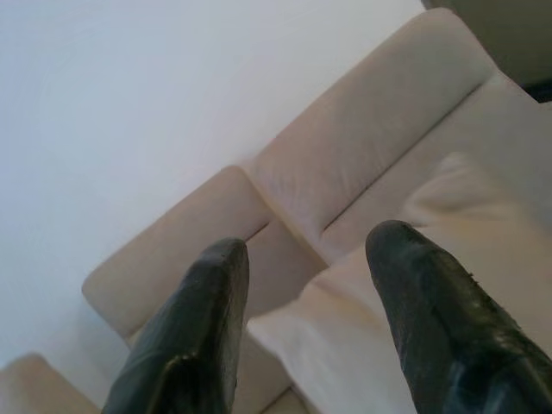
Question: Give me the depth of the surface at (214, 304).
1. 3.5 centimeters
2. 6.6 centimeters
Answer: 2

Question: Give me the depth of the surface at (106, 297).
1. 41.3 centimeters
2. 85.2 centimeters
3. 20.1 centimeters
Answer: 2

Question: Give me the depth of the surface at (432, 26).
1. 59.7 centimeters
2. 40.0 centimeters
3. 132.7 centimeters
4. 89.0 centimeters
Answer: 4

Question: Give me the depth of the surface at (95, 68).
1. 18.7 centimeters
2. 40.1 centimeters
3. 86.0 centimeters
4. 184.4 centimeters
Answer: 3

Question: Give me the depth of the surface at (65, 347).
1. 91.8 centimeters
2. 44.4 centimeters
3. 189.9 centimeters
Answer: 1

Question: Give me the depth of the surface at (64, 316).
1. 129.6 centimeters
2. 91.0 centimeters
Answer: 2

